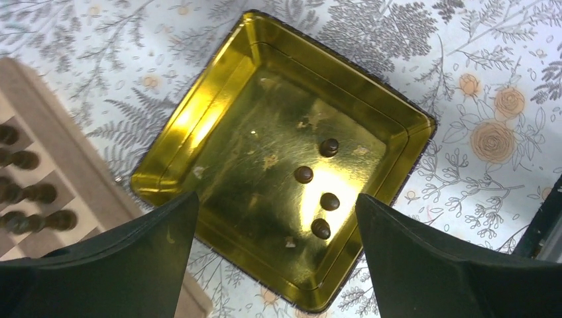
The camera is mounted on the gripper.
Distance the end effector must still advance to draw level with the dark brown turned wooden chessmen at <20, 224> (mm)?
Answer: approximately 6 mm
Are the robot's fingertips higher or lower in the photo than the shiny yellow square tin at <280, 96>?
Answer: lower
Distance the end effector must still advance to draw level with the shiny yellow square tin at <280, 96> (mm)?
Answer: approximately 132 mm
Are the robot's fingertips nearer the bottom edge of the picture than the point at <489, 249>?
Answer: no
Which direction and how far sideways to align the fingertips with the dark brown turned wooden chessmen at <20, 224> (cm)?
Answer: left: 17.2 cm
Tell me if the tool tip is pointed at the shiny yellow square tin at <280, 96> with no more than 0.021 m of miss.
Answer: no
